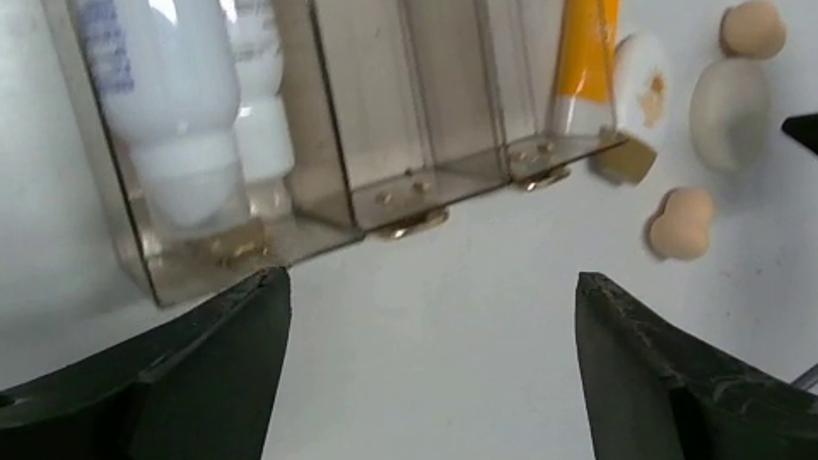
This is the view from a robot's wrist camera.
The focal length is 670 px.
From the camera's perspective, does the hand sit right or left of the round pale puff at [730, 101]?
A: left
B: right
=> A: left
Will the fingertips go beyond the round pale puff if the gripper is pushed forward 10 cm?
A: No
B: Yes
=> A: No
